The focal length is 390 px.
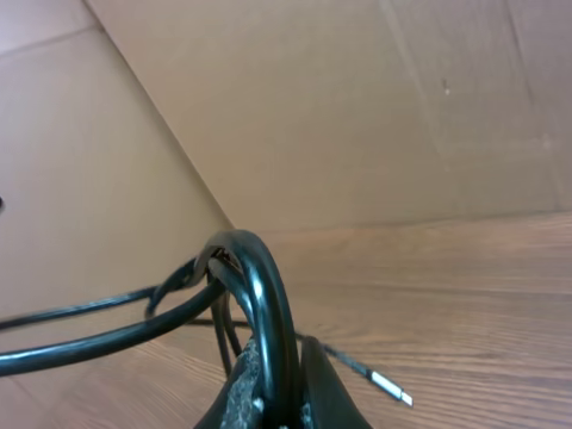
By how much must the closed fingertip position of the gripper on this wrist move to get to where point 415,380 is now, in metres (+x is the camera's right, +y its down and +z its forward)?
(0.151, 0.162, 0.357)

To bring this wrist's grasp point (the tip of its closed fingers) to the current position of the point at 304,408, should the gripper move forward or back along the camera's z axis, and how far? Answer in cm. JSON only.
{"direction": "back", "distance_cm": 3.1}

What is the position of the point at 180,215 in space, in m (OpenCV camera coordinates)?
(-0.303, 0.002, 1.126)

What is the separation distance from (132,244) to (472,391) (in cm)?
89.0

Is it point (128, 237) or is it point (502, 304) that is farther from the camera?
point (128, 237)

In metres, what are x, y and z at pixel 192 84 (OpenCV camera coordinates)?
(-0.214, -0.299, 0.892)

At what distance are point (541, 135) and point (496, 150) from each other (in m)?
0.062

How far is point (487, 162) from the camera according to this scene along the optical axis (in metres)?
0.573

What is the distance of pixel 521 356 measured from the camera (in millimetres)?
407

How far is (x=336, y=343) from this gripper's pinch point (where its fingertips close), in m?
0.506

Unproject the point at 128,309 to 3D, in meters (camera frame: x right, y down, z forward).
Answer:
(-0.413, 0.248, 1.022)

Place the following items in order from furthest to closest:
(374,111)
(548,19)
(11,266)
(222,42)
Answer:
(11,266) > (222,42) > (374,111) > (548,19)

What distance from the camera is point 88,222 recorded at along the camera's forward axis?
98.2 centimetres

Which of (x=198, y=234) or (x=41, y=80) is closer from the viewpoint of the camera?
(x=41, y=80)

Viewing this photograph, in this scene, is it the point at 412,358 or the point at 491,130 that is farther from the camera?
the point at 491,130

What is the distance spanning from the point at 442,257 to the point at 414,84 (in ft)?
0.886

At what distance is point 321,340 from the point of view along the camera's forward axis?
594 millimetres

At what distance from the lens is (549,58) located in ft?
1.479

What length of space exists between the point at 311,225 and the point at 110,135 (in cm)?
57.5

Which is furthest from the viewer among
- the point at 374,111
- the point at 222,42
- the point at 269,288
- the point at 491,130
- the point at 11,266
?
the point at 11,266

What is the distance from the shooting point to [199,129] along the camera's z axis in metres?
0.982

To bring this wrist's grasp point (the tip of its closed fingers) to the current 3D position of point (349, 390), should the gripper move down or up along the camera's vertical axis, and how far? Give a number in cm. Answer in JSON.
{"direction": "down", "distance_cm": 18.9}

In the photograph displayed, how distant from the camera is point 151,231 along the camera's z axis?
107.5 cm

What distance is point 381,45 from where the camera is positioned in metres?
0.567

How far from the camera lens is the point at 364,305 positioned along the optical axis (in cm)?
60.7

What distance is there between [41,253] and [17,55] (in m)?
0.465

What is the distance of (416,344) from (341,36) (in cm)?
46.5
